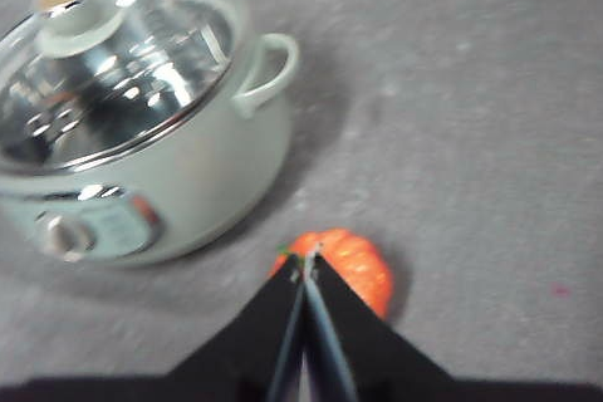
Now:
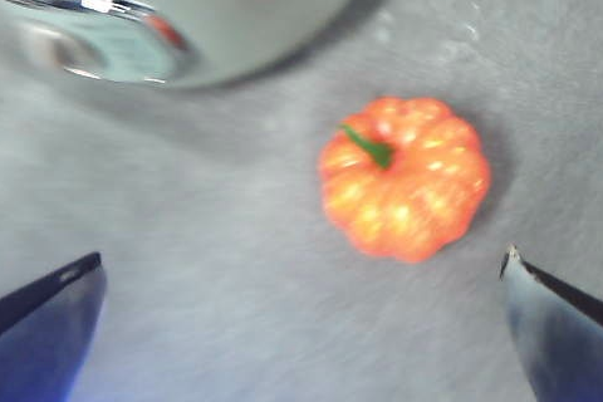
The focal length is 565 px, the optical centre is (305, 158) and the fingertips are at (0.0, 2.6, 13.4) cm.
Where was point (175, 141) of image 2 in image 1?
[151, 308]
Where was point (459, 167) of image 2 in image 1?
[364, 266]
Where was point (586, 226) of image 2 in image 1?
[468, 306]
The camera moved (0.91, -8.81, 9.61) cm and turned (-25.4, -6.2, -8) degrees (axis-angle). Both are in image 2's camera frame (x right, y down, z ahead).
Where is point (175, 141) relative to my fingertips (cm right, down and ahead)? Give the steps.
In image 1: (151, 308)
Lens distortion: small
Without the rotation = (151, 308) rotated by (25.4, 6.2, 8) degrees = (216, 35)
Disparity in y = 35 - 141 = -106 px
Pixels from centre = 35 - 158 = -123 px
Depth = (focal length · move down - pixels from centre · move ahead) / disparity = (565 · (-8.81) - (-123) · 9.61) / (-106) = (-4977.65 - (-1182.03)) / (-106) = -3795.62 / (-106) = 35.8 cm
Right of the camera = (x - centre x) · depth / focal length = (175 - 305) · 35.8 / 565 = -8.2 cm
Down from the camera = (y - centre y) · depth / focal length = (141 - 158) · 35.8 / 565 = -1.1 cm
Offset = (right, down, depth) - fingertips = (-8.2, -1.1, 35.8) - (0.0, 2.6, 13.4) = (-8.2, -3.7, 22.4) cm
Would the fingertips close on that exact spot? no
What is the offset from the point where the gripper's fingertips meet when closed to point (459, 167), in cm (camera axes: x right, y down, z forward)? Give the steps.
In image 1: (364, 266)
Lens distortion: small
Without the rotation = (364, 266) rotated by (25.4, 6.2, 8) degrees = (431, 23)
Disparity in y = 23 - 167 = -144 px
Pixels from centre = 23 - 158 = -135 px
Depth = (focal length · move down - pixels from centre · move ahead) / disparity = (565 · (-8.81) - (-135) · 9.61) / (-144) = (-4977.65 - (-1297.35)) / (-144) = -3680.3 / (-144) = 25.6 cm
Right of the camera = (x - centre x) · depth / focal length = (459 - 305) · 25.6 / 565 = 7.0 cm
Down from the camera = (y - centre y) · depth / focal length = (167 - 158) · 25.6 / 565 = 0.4 cm
Offset = (right, down, depth) - fingertips = (7.0, 0.4, 25.6) - (0.0, 2.6, 13.4) = (7.0, -2.2, 12.2) cm
Would the fingertips close on that exact spot? no
